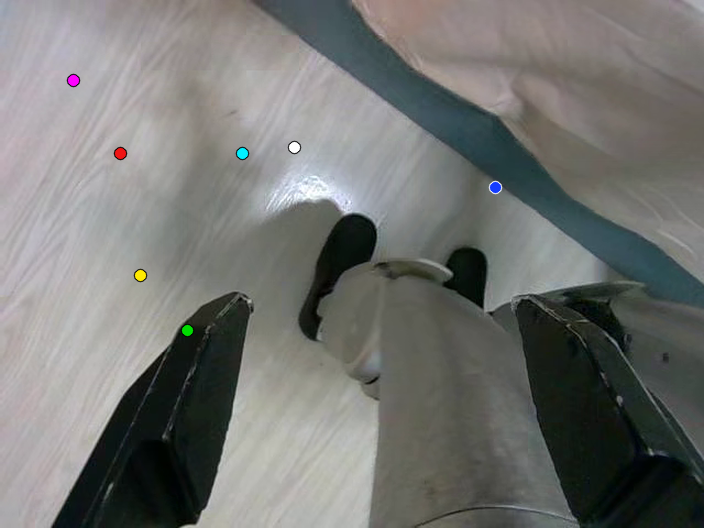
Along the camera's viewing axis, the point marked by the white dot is 60.8 centimetres out.
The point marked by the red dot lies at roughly 59.0 centimetres from the camera.
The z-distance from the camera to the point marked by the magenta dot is 57.3 centimetres.
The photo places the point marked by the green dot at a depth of 8.6 centimetres.
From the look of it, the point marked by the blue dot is 63.5 centimetres from the camera.
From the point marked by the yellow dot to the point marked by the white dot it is 27.2 centimetres.
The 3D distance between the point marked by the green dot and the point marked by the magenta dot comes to 63.7 centimetres.
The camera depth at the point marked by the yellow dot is 61.4 centimetres.
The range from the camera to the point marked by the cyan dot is 60.2 centimetres.
